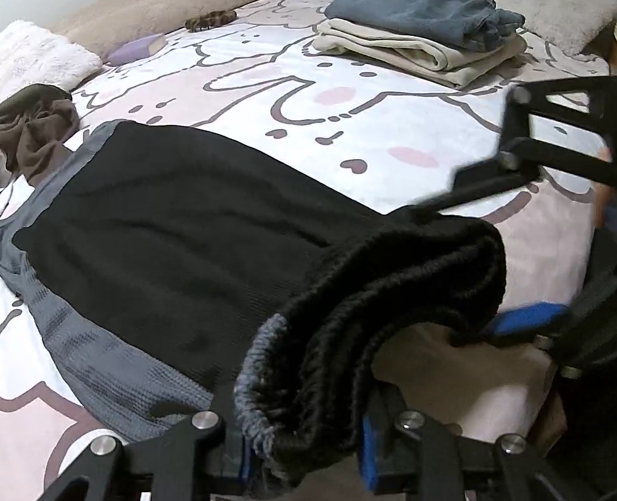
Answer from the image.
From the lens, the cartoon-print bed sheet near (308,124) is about 34 centimeters away.
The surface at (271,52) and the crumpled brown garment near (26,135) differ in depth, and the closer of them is the crumpled brown garment near (26,135).
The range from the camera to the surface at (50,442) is 14 centimeters.
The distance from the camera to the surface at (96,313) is 18 centimeters.
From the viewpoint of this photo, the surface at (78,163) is 33 centimeters away.
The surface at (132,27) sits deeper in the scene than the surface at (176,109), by 32 centimeters.
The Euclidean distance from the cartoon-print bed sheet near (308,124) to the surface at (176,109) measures 21 centimeters.
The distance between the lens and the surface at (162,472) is 6 centimeters.
